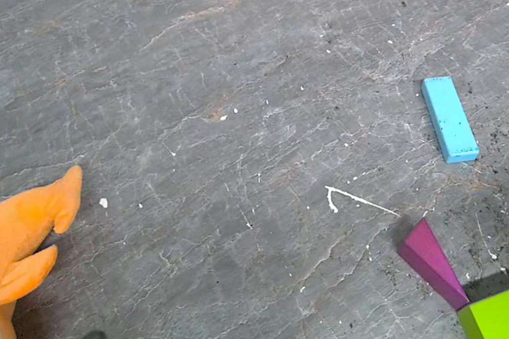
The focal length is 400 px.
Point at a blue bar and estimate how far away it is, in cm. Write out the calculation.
Position in the image: (448, 115)
Edge pixels: (436, 77), (463, 161)
Size in pixels = √((463 - 436)² + (161 - 77)²) = 88 px
True size ≈ 8.7 cm
Distance = focal length · true size / size in pixels = 400 · 8.7 / 88 = 39.5 cm
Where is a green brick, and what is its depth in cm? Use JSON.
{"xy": [491, 318], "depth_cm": 27.5}
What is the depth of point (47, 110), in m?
0.41
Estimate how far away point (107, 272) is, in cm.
32.4
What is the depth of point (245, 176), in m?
0.37
